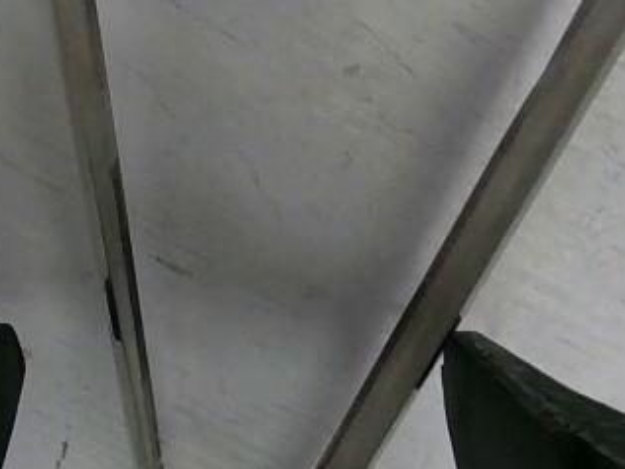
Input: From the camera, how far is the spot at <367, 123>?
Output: The camera is 146 millimeters from the spot at <367, 123>.
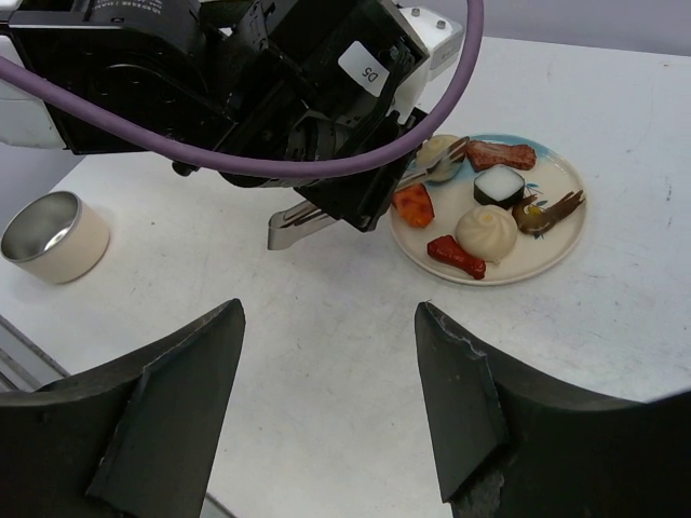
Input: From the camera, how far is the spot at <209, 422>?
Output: The camera is 115 millimeters from the spot at <209, 422>.
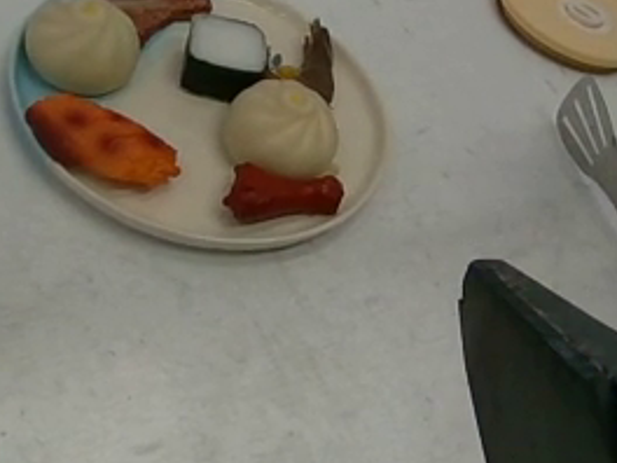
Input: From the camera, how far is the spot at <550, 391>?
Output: The camera is 108 millimeters from the spot at <550, 391>.
